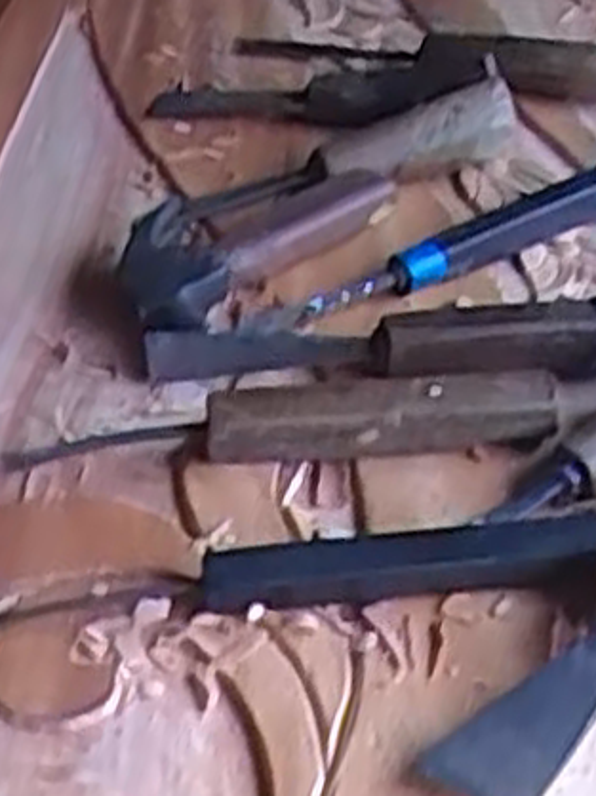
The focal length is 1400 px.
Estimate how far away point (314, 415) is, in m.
0.545
